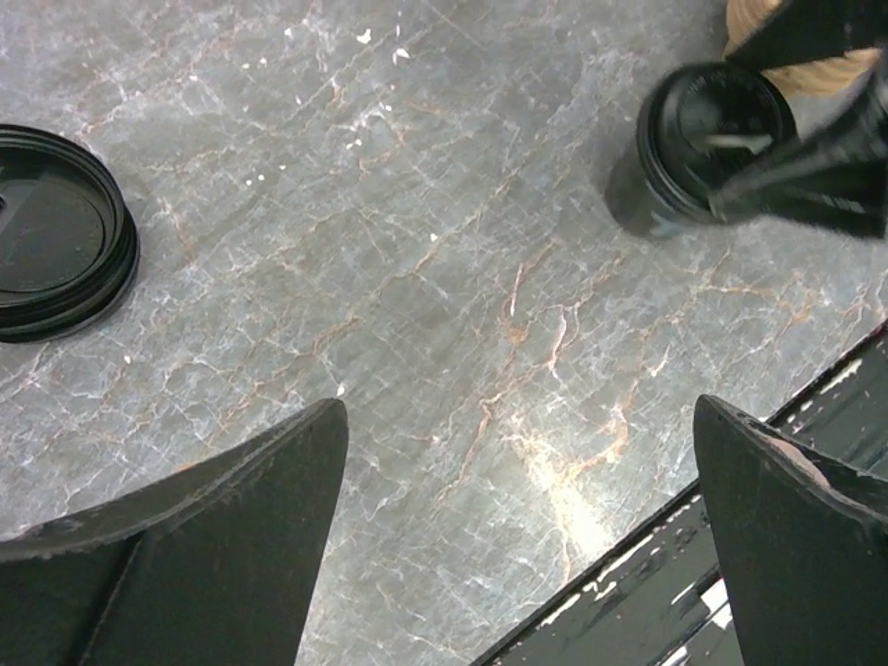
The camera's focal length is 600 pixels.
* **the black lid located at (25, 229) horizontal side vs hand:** Left
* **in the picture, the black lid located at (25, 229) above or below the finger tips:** Above
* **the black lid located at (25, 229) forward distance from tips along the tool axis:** 13.0cm
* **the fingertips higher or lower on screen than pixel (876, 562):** Higher
